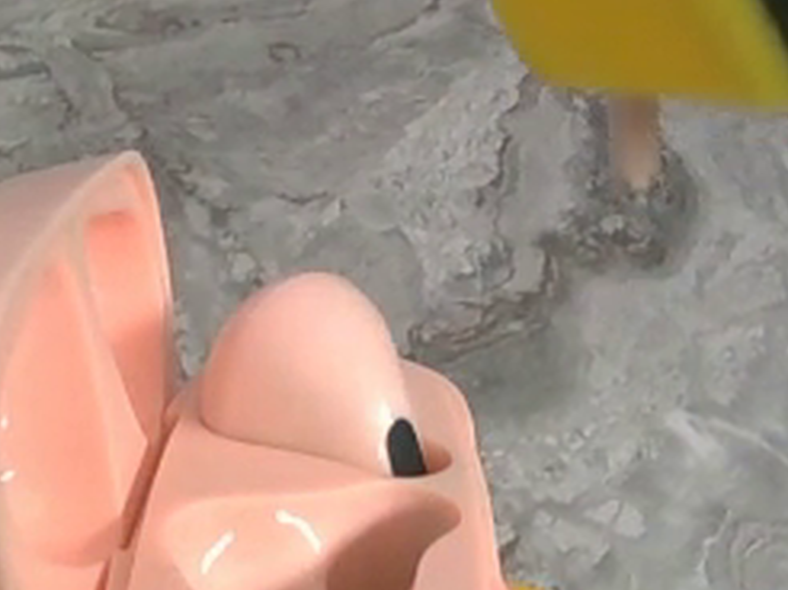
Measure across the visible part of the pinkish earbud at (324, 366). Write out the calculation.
Actual size ≈ 1.2 cm
Opposite edges: (214, 341), (405, 385)
Apparent size = √((405 − 214)² + (385 − 341)²) = 196 px
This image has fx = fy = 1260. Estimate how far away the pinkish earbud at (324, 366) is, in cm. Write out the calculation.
Distance = focal length × actual size / apparent size = 1260 × 1.2 / 196 = 7.7 cm
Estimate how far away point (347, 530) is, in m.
0.07
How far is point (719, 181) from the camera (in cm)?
47.6
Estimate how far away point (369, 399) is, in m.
0.07
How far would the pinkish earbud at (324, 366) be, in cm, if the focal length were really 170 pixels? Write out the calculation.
Distance = focal length × actual size / apparent size = 170 × 1.2 / 196 = 1.0 cm
